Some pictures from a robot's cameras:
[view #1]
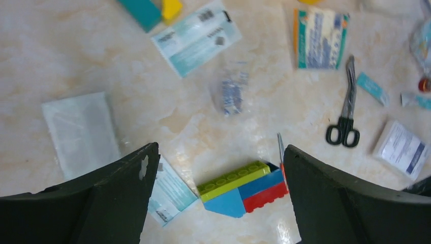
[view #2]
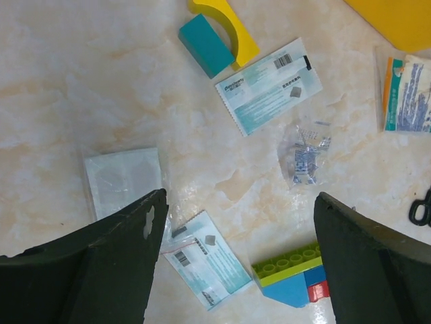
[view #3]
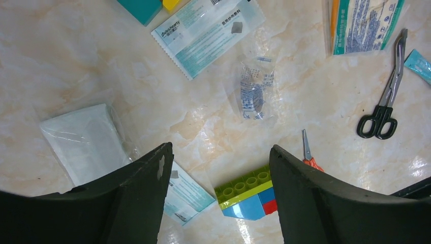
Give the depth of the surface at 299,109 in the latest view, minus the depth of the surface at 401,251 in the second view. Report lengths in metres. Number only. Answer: 0.202
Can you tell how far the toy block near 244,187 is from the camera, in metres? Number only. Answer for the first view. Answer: 0.280
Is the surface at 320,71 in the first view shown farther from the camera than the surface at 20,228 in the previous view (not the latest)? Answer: yes
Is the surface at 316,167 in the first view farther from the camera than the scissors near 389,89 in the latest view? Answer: no
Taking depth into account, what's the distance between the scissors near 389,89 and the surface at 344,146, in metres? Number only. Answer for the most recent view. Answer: 0.097
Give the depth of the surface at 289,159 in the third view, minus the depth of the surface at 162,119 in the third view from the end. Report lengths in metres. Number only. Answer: -0.164
